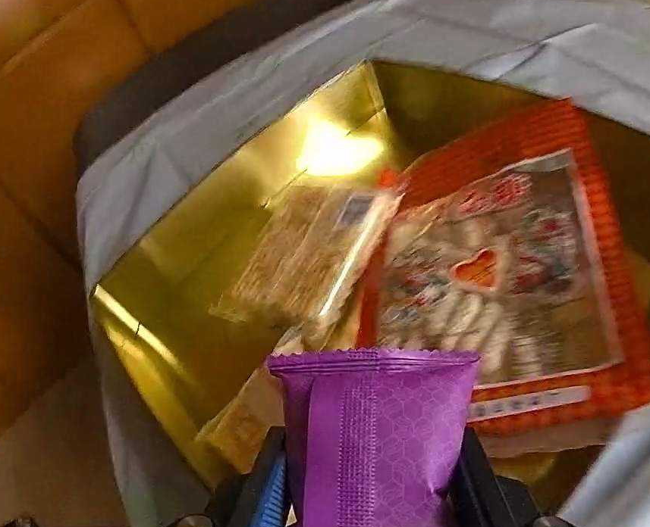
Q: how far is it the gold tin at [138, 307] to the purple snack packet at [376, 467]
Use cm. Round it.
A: 26 cm or so.
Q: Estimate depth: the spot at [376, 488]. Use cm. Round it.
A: Around 10 cm.
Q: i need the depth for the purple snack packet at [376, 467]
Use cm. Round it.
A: Looks like 10 cm.
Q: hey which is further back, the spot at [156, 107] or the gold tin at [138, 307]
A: Looks like the spot at [156, 107].
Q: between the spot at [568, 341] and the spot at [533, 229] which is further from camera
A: Probably the spot at [533, 229].
